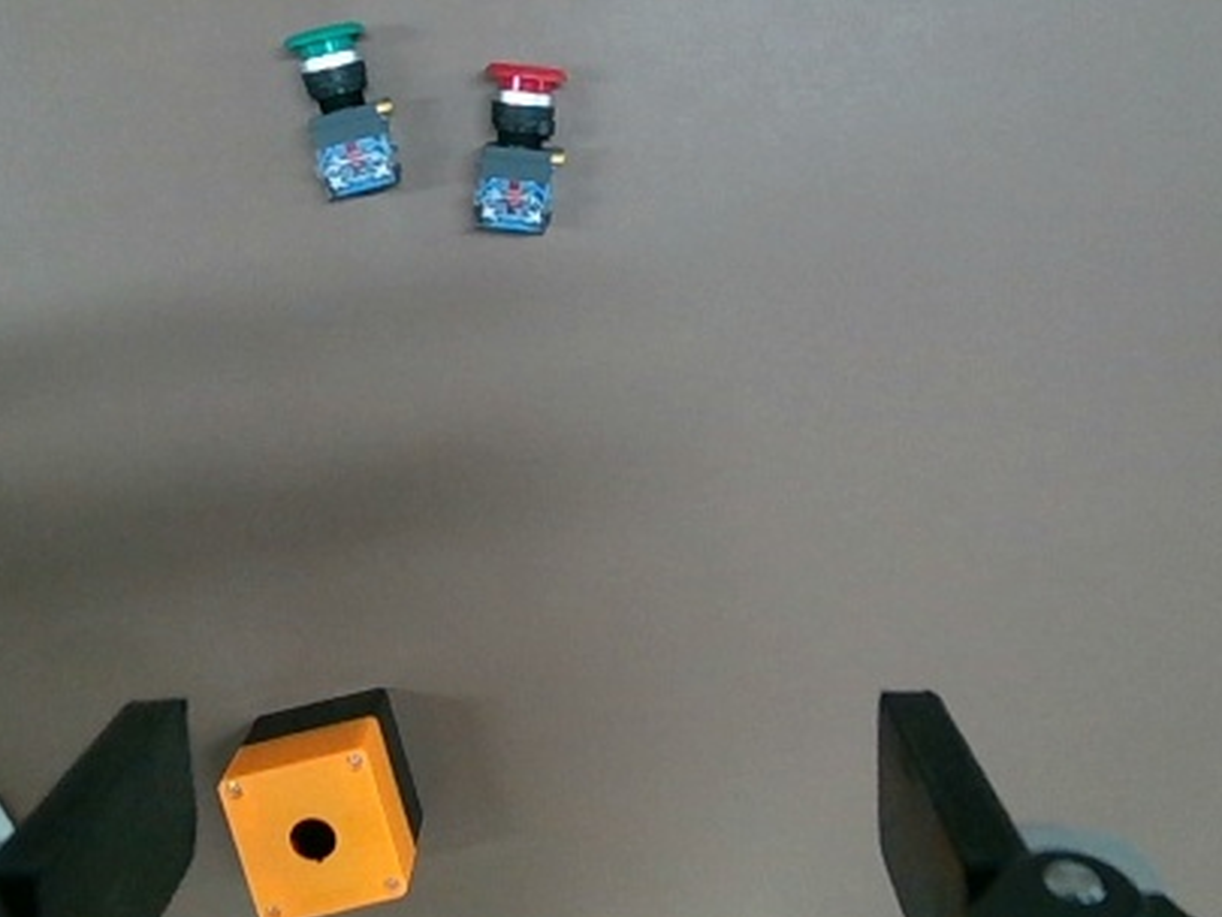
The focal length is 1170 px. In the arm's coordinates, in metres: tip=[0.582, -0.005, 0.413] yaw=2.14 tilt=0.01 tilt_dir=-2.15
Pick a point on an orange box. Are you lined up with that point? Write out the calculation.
Orange box: pixel (315, 791)
Where the gripper would land: (585, 317)
Error right in the image ≈ -0.128 m
Error up in the image ≈ -0.215 m
Image right, in the arm's axes = (cos(yaw), sin(yaw)) = (cos(2.14), sin(2.14)) = (-0.539, 0.842)
Image up, in the arm's axes = (-sin(yaw), cos(yaw)) = (-0.842, -0.539)
Move = error right × image right + error up × image up = -0.128 × (-0.539, 0.842) + (-0.215) × (-0.842, -0.539) = (0.250, 0.008) m
Goal = tip + move = (0.582, -0.005) + (0.250, 0.008) = (0.832, 0.003) m
Length of the move = √(0.250² + 0.008²) = 0.250 m
Lined up (within 0.02 m)? 0.250 ≥ 0.02, so no
